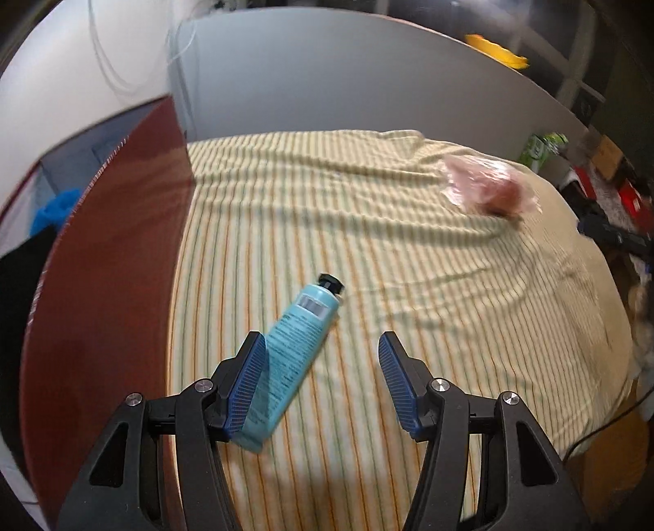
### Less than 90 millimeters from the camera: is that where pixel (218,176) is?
No.

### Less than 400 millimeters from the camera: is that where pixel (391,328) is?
Yes.

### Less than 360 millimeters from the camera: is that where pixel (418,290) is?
Yes.

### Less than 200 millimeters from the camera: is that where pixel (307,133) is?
No.

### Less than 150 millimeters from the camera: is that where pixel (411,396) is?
Yes.

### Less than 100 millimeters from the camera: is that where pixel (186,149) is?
No.

